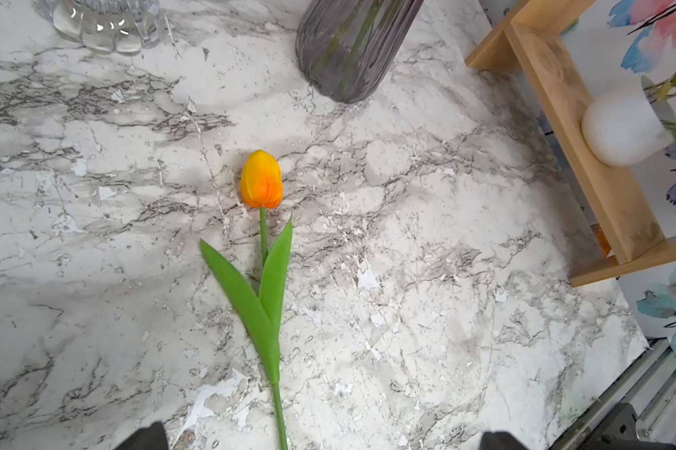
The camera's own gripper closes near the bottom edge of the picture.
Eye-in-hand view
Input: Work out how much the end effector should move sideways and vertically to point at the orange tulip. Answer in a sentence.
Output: Pointing the fingers straight at the orange tulip calls for a shift of 4.6 cm to the left and 1.7 cm up.
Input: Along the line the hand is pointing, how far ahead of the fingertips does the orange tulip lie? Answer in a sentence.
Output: In the gripper's forward direction, the gap from the tips to the orange tulip measures 19.4 cm.
